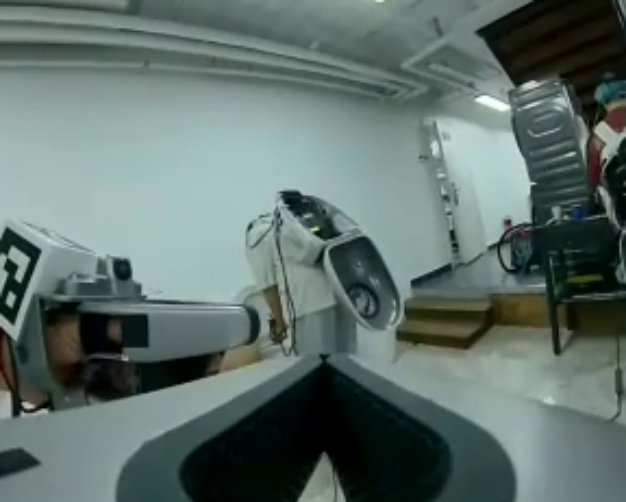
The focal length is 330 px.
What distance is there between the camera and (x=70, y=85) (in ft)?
5.947

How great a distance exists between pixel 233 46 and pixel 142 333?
99.75 inches

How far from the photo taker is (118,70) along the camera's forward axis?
6.563ft

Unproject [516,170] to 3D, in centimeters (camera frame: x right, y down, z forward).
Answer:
(411.9, -151.6, 582.8)

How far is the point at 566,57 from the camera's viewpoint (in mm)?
2413

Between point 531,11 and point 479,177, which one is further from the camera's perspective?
point 479,177

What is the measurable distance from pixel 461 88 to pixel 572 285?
9.498 feet

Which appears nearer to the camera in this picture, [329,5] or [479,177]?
[329,5]

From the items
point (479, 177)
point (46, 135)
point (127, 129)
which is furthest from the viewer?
point (479, 177)

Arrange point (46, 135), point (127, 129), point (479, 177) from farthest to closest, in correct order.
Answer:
point (479, 177) > point (127, 129) > point (46, 135)

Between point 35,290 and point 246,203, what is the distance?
2.487 meters

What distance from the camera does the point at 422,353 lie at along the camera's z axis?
8.397 feet

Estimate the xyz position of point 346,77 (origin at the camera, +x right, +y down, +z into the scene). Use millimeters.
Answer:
(320, -1668, 2867)

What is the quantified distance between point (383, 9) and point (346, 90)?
1095 mm

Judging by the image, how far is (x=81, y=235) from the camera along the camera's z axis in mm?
1910

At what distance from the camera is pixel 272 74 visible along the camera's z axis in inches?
101.22

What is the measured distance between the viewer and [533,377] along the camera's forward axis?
173.6 cm

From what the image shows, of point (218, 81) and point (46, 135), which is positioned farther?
point (218, 81)

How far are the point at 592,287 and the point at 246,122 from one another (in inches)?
113.92

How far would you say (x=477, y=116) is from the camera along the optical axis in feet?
16.427

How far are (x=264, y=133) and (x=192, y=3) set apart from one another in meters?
1.205

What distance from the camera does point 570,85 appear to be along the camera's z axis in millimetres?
2125

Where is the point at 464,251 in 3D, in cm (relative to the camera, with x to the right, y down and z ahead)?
(207.9, 4.4, 431.1)
